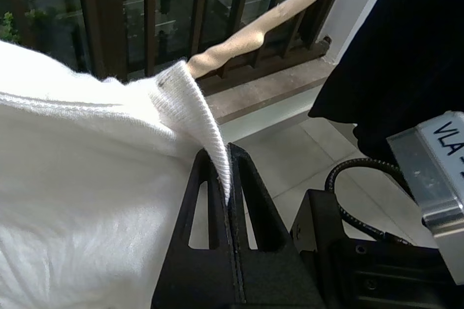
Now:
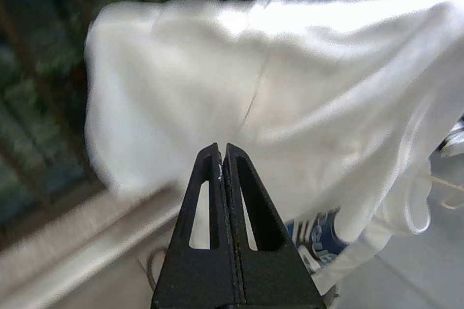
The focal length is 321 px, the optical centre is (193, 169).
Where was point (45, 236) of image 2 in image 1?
out of view
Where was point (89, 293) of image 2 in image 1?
out of view
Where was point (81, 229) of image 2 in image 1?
out of view
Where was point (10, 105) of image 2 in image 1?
out of view
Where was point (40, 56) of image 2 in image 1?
out of view
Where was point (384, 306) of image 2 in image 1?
out of view
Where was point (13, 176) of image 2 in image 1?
out of view
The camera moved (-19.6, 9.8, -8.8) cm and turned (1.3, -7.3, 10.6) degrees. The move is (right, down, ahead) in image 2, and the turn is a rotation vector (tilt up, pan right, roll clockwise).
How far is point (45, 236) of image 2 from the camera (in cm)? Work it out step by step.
In image 1: out of view, so can't triangulate
Depth by eye ≈ 81.8 cm
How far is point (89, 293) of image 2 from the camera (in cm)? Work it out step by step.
In image 1: out of view, so can't triangulate
Depth by eye ≈ 99.9 cm
